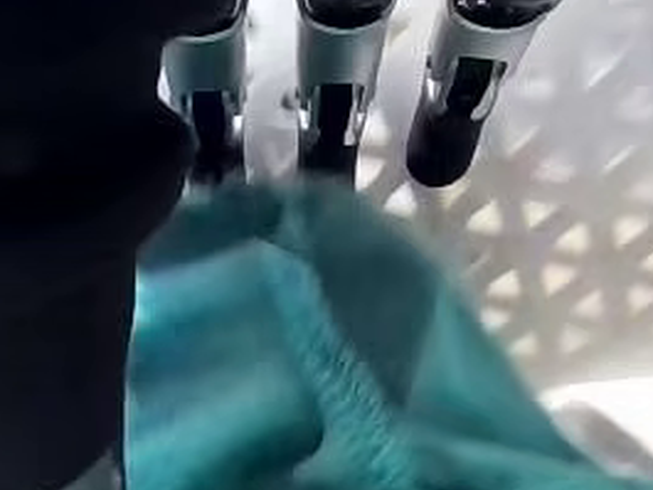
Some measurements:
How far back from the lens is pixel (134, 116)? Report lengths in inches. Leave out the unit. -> 2.3
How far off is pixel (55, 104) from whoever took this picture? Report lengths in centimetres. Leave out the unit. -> 5.2
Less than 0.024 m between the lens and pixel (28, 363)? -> No.
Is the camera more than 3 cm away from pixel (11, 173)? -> Yes.
